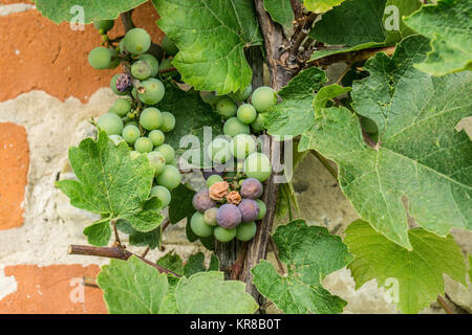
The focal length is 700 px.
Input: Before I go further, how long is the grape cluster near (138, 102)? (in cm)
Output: Around 11.5 cm.
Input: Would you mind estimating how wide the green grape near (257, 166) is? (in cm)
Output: Around 1.6 cm.
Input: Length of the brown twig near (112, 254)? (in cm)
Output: Around 6.4 cm.
